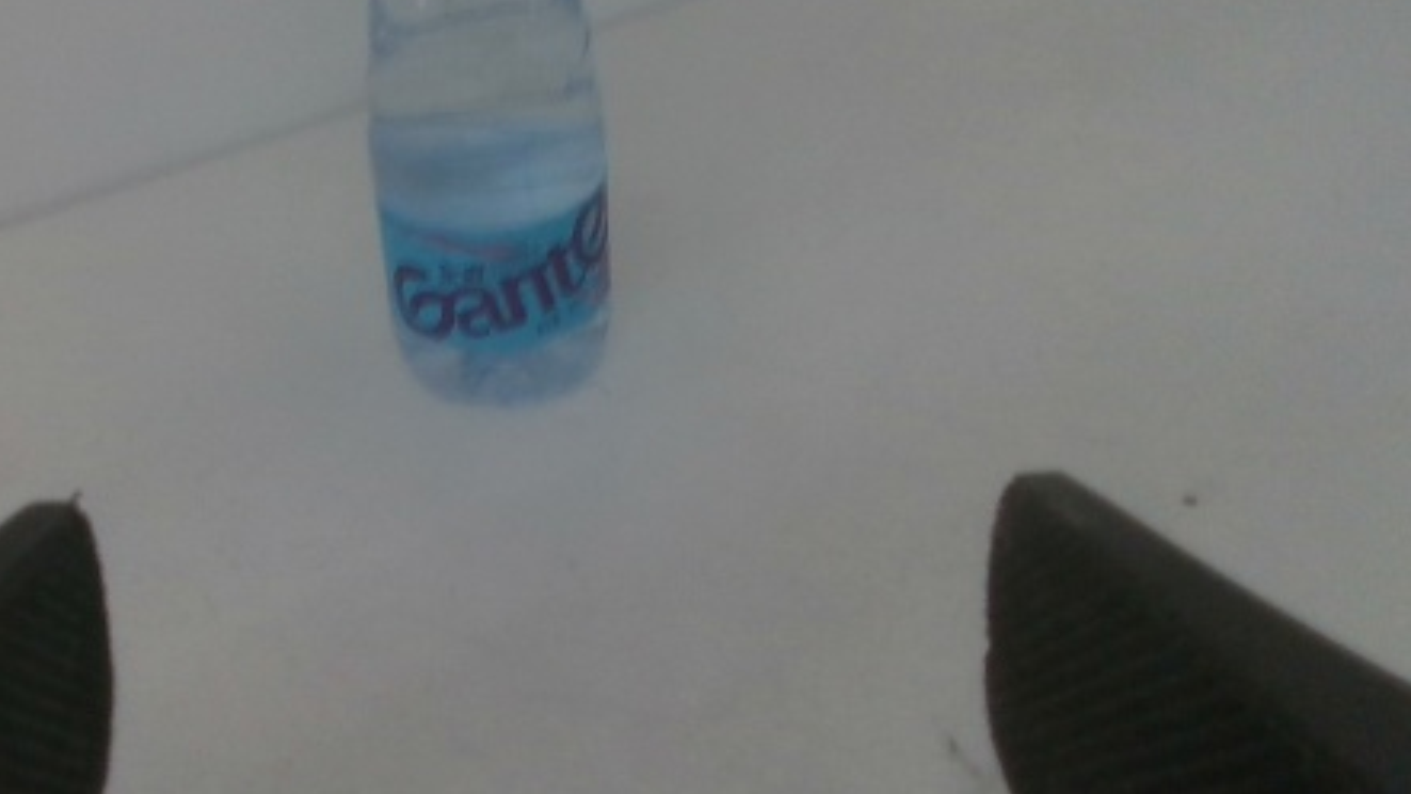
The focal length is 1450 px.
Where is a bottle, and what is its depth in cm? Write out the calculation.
Location: (484, 107)
Edges: (368, 104), (594, 79)
Span in the image = √((594 − 368)² + (104 − 79)²) = 227 px
Actual span ≈ 6.0 cm
Depth = focal length × actual span / span in the image = 1450 × 6.0 / 227 = 38.3 cm
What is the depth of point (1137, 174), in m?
0.51
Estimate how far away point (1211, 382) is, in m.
0.41
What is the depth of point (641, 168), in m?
0.55
